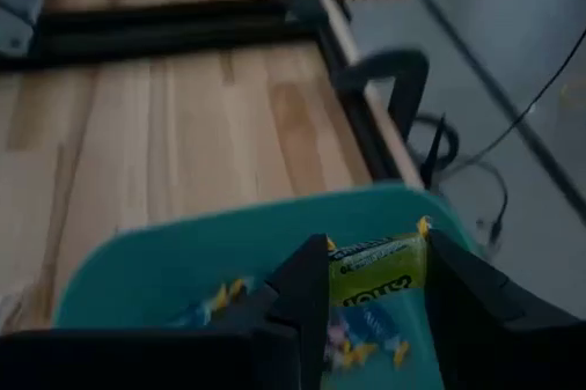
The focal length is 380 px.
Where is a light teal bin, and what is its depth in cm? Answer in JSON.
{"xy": [148, 273], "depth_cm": 21.2}
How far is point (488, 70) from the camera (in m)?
1.778
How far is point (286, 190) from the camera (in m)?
0.309
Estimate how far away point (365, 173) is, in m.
0.324
